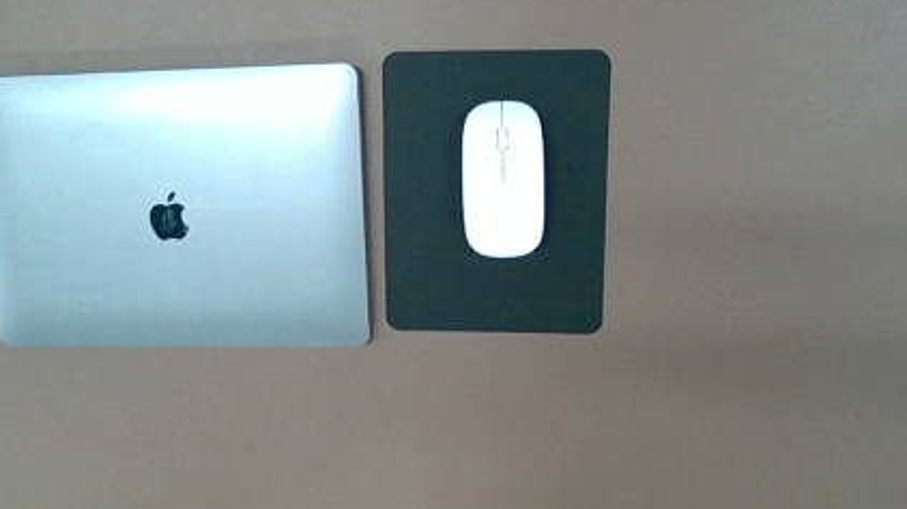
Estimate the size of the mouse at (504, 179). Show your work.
Actual span ≈ 11.2 cm
Endpoints: (504, 102), (504, 258)
Span in the image = 258 - 102 = 156 px
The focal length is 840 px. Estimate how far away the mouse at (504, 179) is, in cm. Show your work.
Depth = focal length · actual span / span in the image = 840 · 11.2 / 156 = 60.3 cm
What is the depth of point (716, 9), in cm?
57.8
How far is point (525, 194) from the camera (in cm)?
59.6
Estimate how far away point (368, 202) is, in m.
0.625
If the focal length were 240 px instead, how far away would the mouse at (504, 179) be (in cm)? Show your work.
Depth = focal length · actual span / span in the image = 240 · 11.2 / 156 = 17.2 cm
